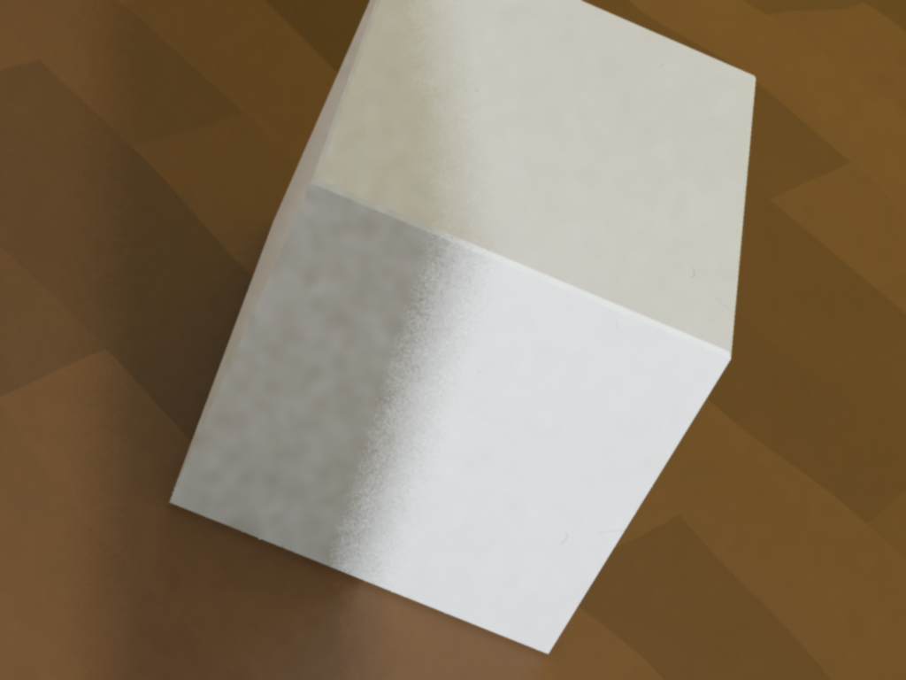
Query: Find the distance between the box at column 483, row 306 and the camera. In cm, please.
Result: ~44.5 cm
Query: From this vantage point, how far off is the spot at pixel column 98, row 248 (cm)?
Result: ~53.7 cm
Query: What is the depth value of the spot at pixel column 499, row 372 (cm)?
Result: ~45.3 cm
Query: I need to know if the spot at pixel column 383, row 502 is closer than 20 cm to the camera. Answer yes or no.
Result: no
Query: What's the distance to the spot at pixel column 375, row 178 from the camera position (cm)?
Result: ~44.1 cm
Query: How much depth separates the spot at pixel column 353, row 73 from the spot at pixel column 747, row 590 (cm)?
Result: ~7.1 cm
Query: What distance separates the spot at pixel column 397, row 182 from the camera (cm)?
Result: ~44.3 cm
Query: What distance is there between the spot at pixel column 499, row 372 and the box at column 483, row 306 (cm)?
Result: ~1.5 cm
